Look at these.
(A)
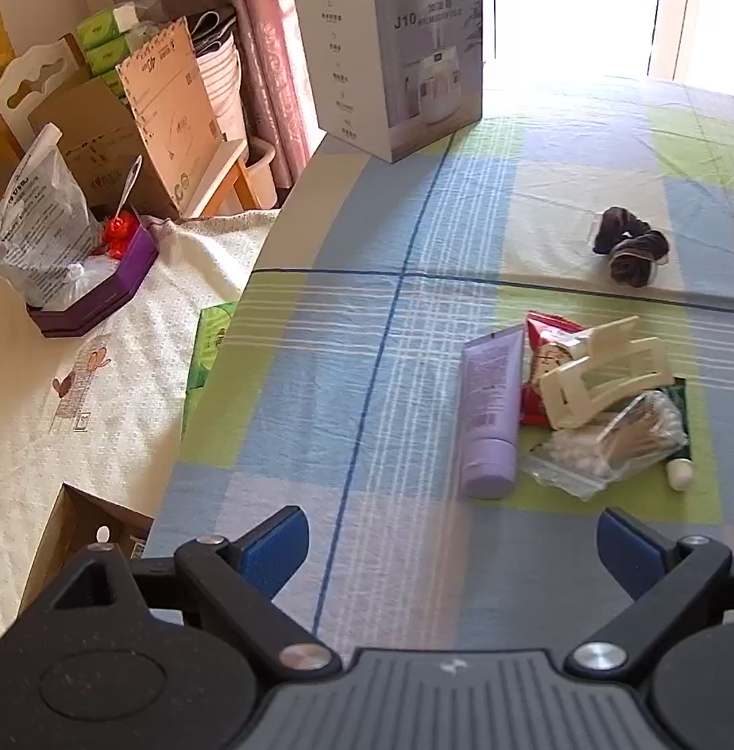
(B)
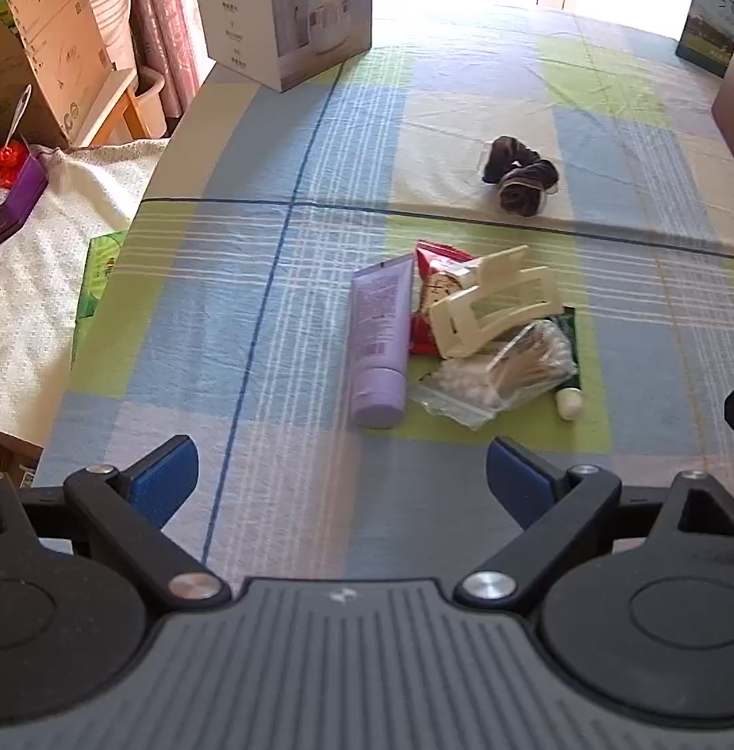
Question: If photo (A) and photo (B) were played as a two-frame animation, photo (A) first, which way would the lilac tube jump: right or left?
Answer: left

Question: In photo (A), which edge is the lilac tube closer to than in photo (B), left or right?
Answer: right

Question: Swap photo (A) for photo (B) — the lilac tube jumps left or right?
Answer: left

